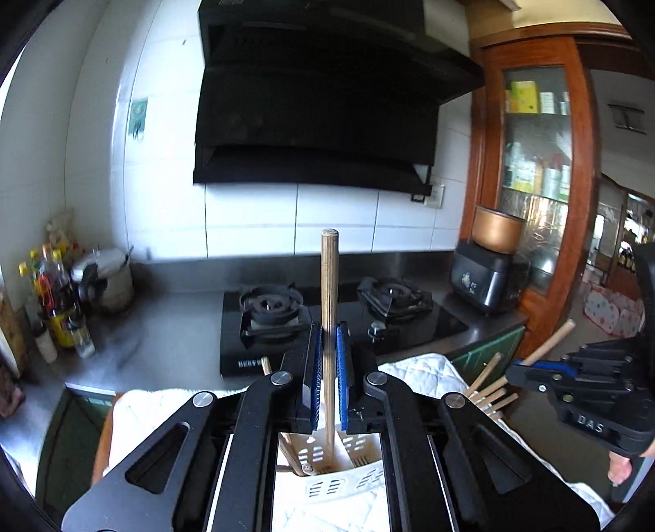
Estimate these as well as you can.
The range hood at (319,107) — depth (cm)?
69.8 cm
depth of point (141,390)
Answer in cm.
35.5 cm
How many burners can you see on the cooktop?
Two burners
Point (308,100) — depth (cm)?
67.8 cm
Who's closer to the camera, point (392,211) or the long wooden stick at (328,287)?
The long wooden stick at (328,287)
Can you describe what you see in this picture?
My black gripper is holding a wooden stick upright over a white plastic basket in a kitchen, with a gas stove, a dark range hood and a wooden glass-fronted cabinet beyond.
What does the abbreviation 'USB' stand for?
Universal Serial Bus
